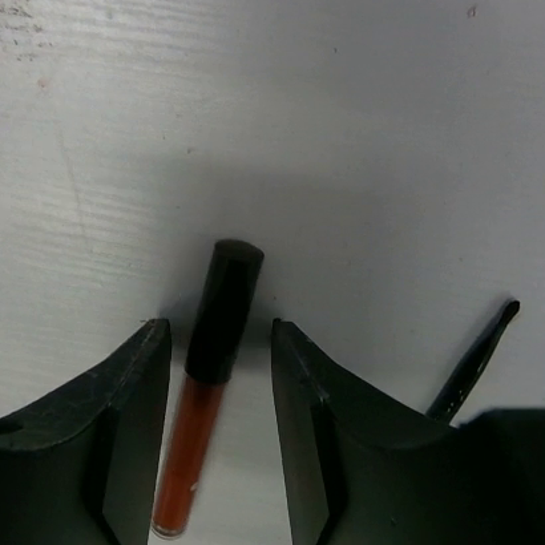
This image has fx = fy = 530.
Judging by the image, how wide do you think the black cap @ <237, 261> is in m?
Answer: 0.013 m
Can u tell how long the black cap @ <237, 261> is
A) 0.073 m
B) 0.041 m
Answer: B
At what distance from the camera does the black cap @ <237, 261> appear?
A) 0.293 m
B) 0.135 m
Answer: B
